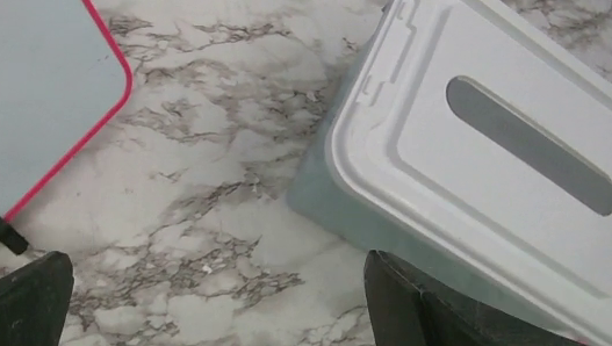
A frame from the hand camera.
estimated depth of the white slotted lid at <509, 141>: 0.39 metres.
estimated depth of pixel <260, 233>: 0.46 metres.
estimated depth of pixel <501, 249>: 0.36 metres.
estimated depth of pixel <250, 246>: 0.45 metres.
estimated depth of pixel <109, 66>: 0.38 metres.
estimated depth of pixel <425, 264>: 0.41 metres.
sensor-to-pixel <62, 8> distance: 0.33 metres.
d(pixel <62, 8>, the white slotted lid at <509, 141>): 0.33 metres.
